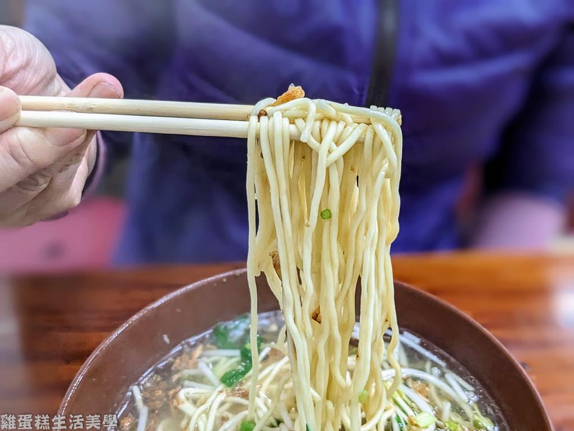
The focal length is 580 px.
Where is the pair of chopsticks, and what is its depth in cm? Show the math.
Location: (139, 116)
Opposite edges: (22, 110), (369, 122)
Apparent span = √((369 - 22)² + (122 - 110)²) = 347 px
Physical span ≈ 12.5 cm
Depth = focal length · physical span / apparent span = 580 · 12.5 / 347 = 20.9 cm
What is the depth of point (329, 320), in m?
0.226
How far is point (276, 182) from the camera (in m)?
0.209
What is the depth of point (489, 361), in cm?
26.2
